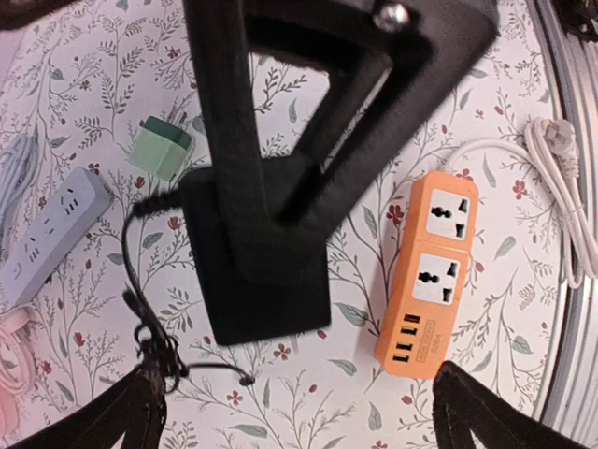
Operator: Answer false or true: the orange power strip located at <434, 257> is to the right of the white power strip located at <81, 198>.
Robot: True.
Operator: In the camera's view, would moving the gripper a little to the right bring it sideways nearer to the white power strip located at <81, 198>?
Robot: No.
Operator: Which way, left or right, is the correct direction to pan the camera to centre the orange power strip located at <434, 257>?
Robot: Right.
